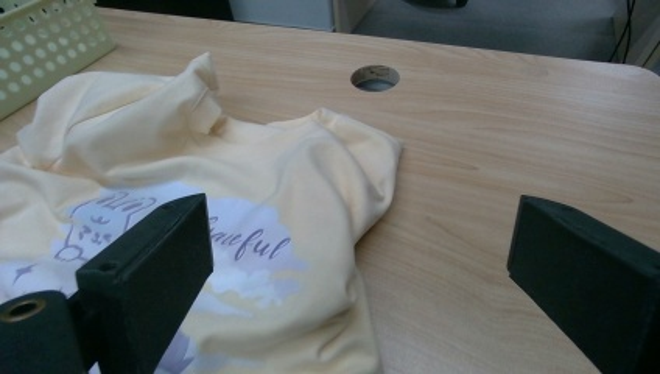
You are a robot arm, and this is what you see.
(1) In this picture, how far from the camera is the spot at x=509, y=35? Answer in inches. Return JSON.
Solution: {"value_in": 56.2}
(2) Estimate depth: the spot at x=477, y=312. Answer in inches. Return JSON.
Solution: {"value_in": 7.3}
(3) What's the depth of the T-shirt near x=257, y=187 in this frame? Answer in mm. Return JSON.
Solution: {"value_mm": 232}
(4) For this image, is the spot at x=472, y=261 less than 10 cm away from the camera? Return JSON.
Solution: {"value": false}
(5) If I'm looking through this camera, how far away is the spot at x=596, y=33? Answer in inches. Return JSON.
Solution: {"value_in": 54.0}
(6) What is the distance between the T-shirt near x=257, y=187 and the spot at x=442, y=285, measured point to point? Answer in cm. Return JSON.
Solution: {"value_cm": 13.3}
